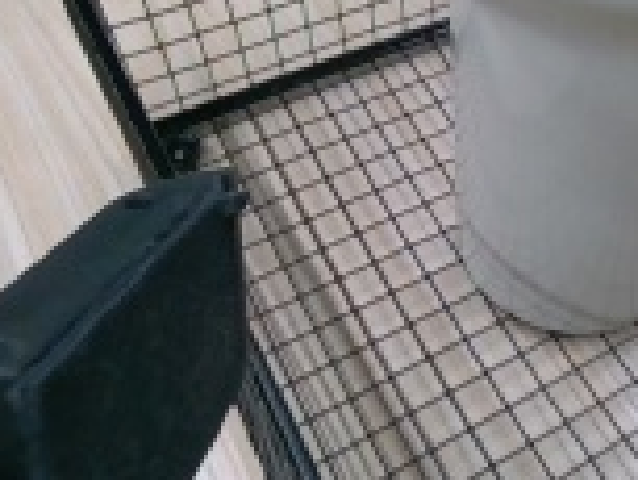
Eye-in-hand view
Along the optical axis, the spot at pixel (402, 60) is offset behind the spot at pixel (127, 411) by 0.279 m.
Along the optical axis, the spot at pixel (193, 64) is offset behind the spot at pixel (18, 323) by 0.292 m.
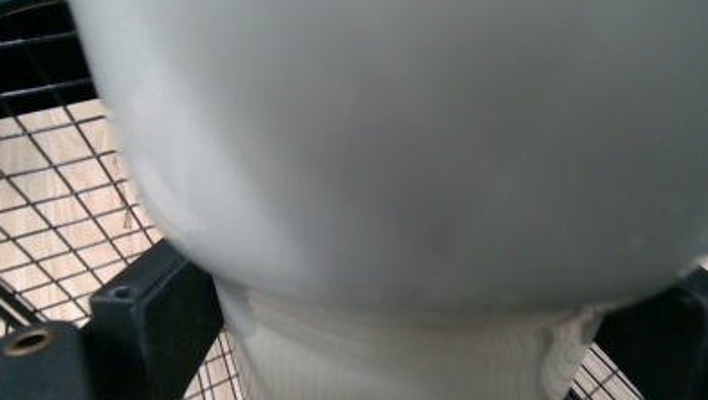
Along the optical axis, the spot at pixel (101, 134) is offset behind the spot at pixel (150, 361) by 0.282 m.
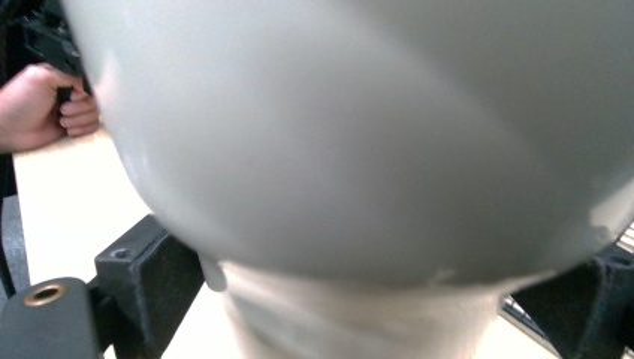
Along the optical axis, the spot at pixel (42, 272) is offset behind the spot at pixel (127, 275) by 0.161 m.
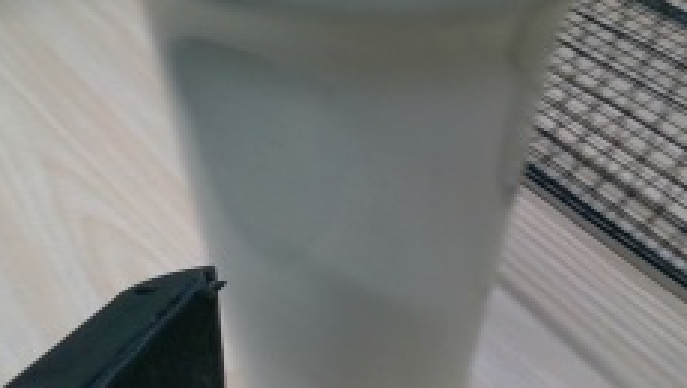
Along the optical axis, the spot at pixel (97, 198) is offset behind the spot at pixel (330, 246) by 0.140 m.
